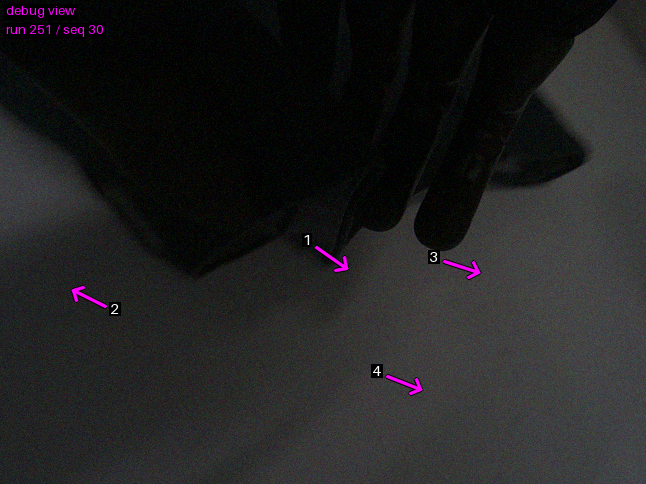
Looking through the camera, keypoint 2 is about 13.8 cm away.
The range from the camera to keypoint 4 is 19.0 cm.
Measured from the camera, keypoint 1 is 19.5 cm away.
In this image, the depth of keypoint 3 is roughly 23.9 cm.
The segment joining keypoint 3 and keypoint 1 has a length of 9.4 cm.
